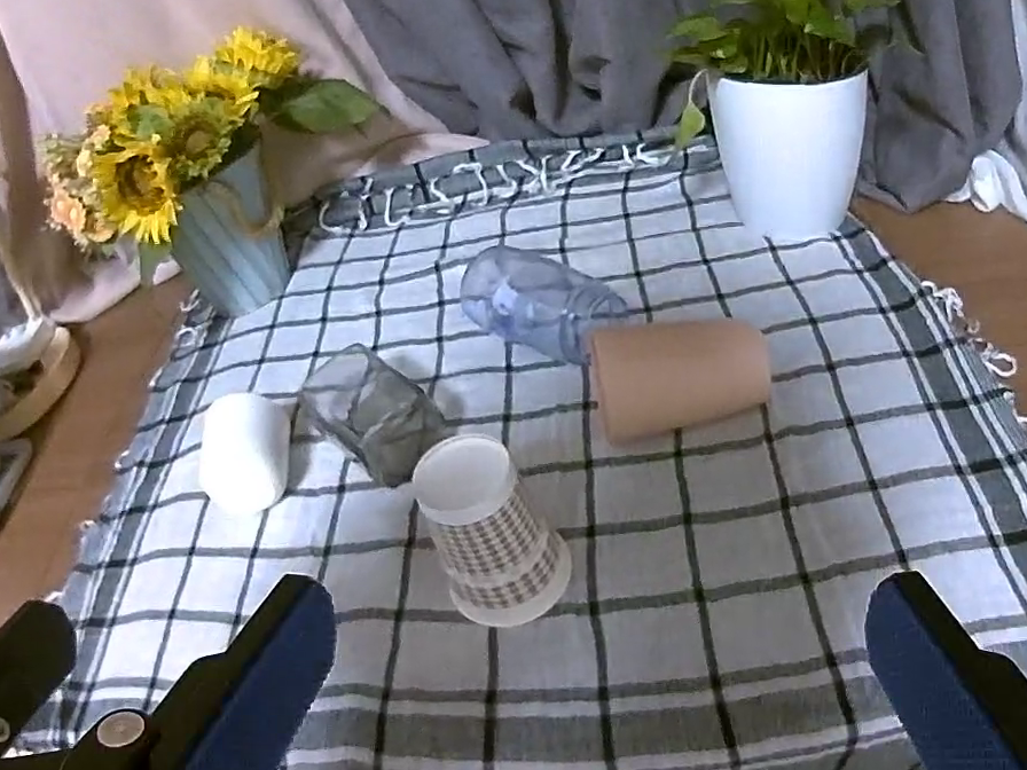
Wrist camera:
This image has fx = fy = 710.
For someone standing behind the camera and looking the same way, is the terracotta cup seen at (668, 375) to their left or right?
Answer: right
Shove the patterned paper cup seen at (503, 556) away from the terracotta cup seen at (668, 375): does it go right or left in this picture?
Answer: left
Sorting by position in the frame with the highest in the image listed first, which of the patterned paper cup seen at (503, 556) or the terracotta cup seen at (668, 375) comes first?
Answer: the terracotta cup
